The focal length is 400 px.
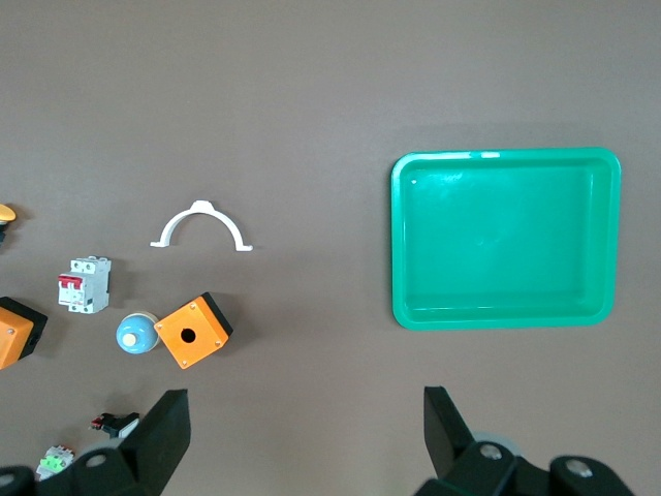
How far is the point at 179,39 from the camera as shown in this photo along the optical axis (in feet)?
1.88

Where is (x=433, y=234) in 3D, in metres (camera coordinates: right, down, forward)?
(0.153, -0.024, 0.610)

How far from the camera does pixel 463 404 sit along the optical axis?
25.43 inches

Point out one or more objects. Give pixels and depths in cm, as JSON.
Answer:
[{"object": "green tray", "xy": [505, 316], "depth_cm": 59.9}, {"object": "circuit breaker", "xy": [84, 285], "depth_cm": 55.9}]

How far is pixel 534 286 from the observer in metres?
0.62

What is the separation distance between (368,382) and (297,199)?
31.2 cm

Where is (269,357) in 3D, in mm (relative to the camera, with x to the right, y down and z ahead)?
(-102, 172, 638)

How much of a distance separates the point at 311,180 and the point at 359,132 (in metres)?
0.10

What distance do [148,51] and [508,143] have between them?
547mm

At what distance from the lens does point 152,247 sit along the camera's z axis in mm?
617

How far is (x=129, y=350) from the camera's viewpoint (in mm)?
600

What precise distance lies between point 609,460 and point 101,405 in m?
0.84

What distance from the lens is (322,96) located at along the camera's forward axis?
1.917 ft

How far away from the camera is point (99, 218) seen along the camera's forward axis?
61.1 centimetres

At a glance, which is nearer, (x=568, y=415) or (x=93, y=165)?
(x=93, y=165)

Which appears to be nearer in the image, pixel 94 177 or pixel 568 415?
pixel 94 177

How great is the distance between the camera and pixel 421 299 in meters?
0.62
